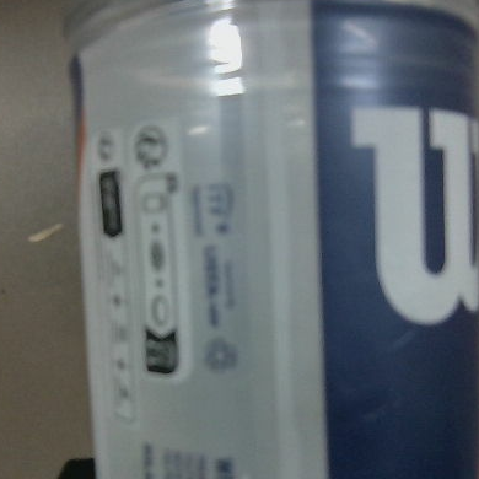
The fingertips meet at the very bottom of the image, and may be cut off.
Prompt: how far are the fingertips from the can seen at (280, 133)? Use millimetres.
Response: About 114 mm.

